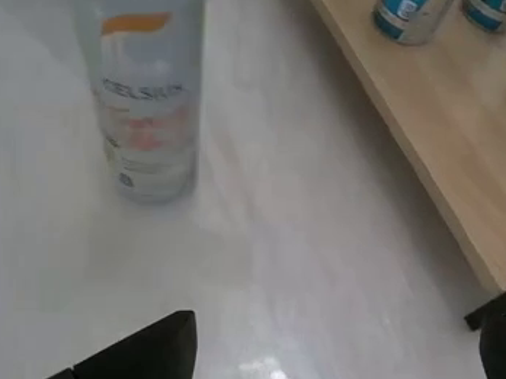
Moving the blue-and-silver can at (397,15) which way, right or left, would make it more off-centre in the picture? right
If this image were shown on a transparent display and viewed from its front, is the blue-and-silver can at (397,15) to the left or right of the white can at (138,23)? right
With pixel x growing to the right, is the white can at (138,23)'s x-coordinate larger or smaller than the gripper's in the camera image? smaller
Suppose a sound pulse were emitted from the camera. Which would it hit sooner, the blue-and-silver can at (397,15) or the white can at (138,23)? the white can
